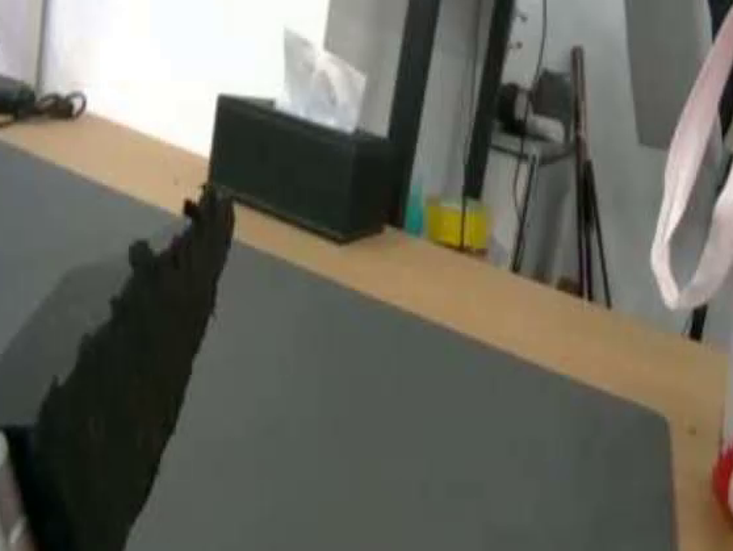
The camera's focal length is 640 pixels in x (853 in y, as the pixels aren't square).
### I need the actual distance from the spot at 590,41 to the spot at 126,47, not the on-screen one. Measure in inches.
I get 90.8in.

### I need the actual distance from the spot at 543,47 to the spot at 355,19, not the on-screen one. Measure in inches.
I get 81.3in.

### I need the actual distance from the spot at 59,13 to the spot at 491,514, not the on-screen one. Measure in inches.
I get 41.7in.

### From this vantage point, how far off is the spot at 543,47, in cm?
The depth is 281.8cm.

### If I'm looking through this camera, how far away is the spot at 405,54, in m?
Looks like 1.014m.

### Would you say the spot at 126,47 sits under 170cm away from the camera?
yep

